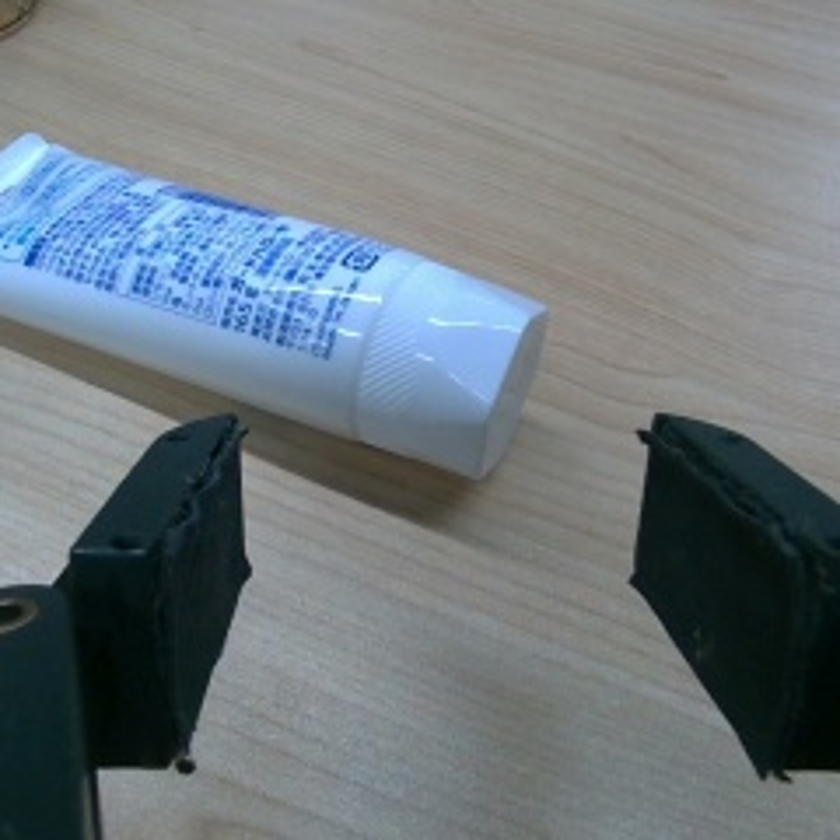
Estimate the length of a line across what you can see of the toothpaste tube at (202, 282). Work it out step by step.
Real size ≈ 3.7 cm
Opposite edges: (173, 373), (229, 203)
Size in pixels = √((229 - 173)² + (373 - 203)²) = 179 px
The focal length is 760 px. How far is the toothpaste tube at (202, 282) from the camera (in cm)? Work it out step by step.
Depth = focal length · real size / size in pixels = 760 · 3.7 / 179 = 15.7 cm
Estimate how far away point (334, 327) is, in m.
0.140
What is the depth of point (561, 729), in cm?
13.1
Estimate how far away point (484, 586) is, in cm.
14.7
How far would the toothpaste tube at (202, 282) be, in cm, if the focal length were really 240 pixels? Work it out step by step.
Depth = focal length · real size / size in pixels = 240 · 3.7 / 179 = 5.0 cm
